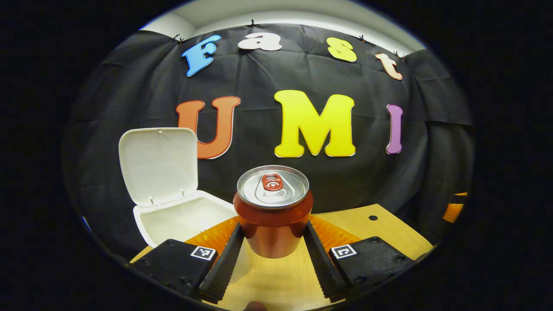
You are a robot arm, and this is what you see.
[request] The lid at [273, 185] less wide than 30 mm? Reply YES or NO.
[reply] NO
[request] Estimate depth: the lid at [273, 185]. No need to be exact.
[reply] 10 cm
